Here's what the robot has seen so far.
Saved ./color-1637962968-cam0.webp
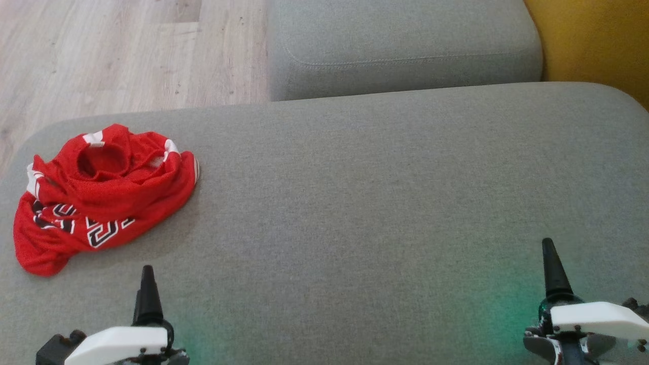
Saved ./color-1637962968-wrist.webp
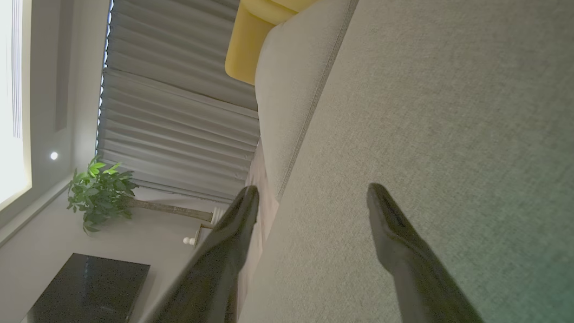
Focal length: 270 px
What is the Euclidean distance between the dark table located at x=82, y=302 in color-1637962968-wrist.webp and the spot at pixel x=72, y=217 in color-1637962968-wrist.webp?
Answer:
~1.29 m
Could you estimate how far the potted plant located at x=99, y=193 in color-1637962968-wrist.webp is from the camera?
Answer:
~3.09 m
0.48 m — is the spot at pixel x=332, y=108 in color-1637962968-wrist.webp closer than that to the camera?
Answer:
yes
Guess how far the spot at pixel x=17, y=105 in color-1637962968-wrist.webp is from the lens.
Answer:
~2.64 m
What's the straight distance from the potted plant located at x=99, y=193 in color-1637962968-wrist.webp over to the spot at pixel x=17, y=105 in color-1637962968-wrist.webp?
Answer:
~1.11 m
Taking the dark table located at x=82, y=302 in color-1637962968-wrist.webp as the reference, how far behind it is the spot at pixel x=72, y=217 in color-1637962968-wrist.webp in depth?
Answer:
~0.91 m
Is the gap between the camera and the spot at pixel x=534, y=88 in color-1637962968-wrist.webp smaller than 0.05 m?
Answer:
no
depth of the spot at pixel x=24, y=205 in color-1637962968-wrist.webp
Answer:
~3.08 m
